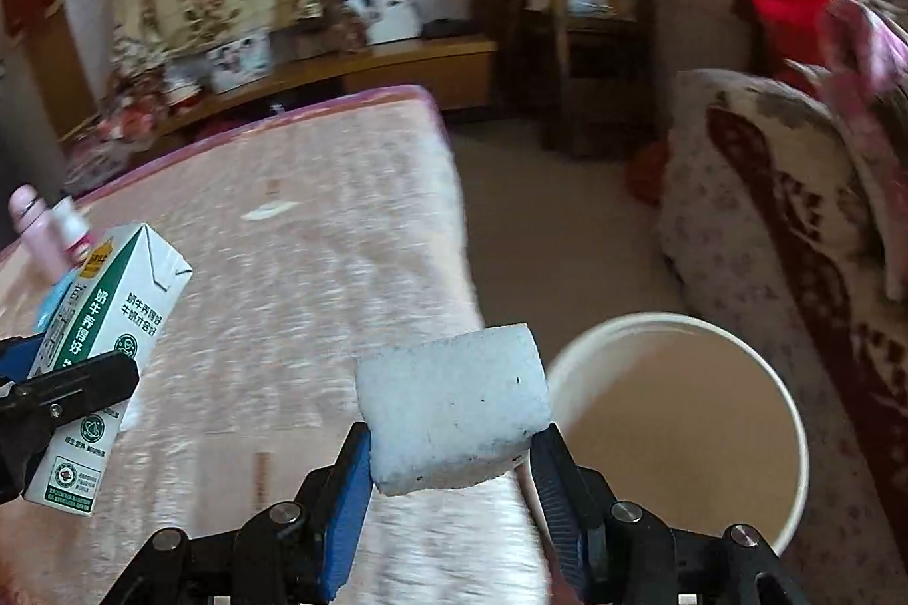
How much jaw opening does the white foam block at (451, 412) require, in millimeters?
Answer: 49 millimeters.
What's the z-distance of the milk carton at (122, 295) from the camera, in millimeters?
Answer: 114 millimeters.
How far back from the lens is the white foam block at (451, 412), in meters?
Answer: 0.107 meters.
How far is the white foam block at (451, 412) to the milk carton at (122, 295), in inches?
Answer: 4.9 inches.
